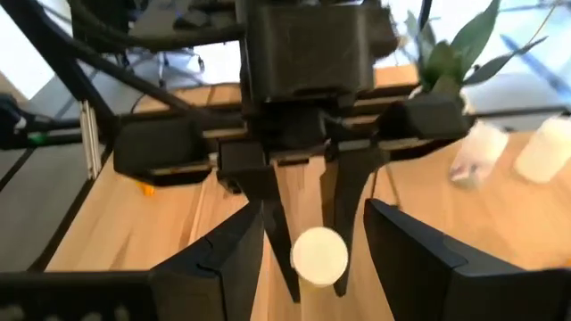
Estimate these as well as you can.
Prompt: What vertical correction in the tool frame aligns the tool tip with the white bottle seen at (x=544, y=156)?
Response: Down: 3 centimetres

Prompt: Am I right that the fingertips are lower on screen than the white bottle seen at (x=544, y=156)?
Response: Yes

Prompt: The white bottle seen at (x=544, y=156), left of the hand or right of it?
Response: Right

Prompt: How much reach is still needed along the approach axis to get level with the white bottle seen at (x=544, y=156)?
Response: Approx. 16 centimetres

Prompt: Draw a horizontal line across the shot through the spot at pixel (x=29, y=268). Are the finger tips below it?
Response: No

